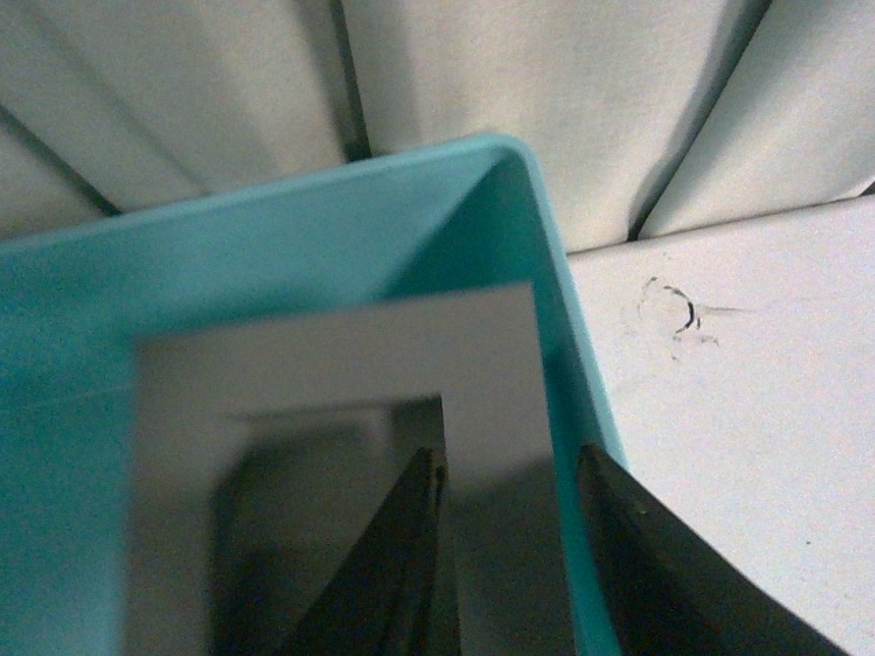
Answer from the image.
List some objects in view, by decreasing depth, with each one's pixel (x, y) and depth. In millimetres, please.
1. teal plastic bin: [470, 213], 181 mm
2. white curtain: [648, 119], 177 mm

